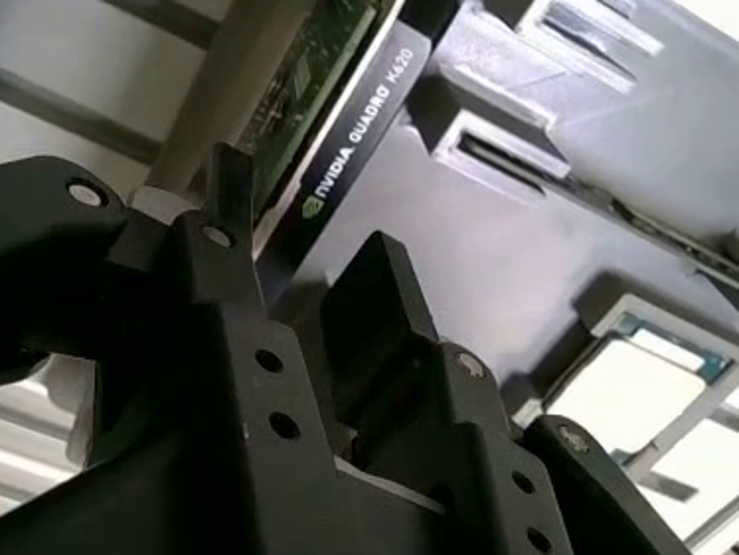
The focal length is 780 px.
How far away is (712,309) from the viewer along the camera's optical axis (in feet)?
0.888

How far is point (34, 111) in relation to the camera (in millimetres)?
210

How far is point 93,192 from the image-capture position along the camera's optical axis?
106 mm

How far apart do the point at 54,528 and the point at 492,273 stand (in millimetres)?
203

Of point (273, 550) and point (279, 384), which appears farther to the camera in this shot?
point (279, 384)

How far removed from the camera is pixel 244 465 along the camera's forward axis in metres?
0.071

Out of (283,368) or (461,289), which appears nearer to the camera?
(283,368)

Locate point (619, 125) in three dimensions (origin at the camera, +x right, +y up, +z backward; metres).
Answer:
(0.070, 0.043, -0.231)

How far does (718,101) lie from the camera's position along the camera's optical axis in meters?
0.232

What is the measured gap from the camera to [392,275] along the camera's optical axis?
0.470 ft

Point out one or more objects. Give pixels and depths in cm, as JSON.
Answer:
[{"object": "gpu", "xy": [350, 79], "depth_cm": 13.8}]

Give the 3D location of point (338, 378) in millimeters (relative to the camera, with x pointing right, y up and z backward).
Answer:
(-6, -18, -139)

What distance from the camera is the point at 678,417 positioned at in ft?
0.931

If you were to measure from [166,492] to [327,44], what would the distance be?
0.100 metres

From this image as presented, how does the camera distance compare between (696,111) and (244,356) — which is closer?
(244,356)

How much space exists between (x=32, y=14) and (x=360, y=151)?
111 millimetres

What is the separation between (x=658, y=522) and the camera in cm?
10.7

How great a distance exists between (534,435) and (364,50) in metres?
0.070
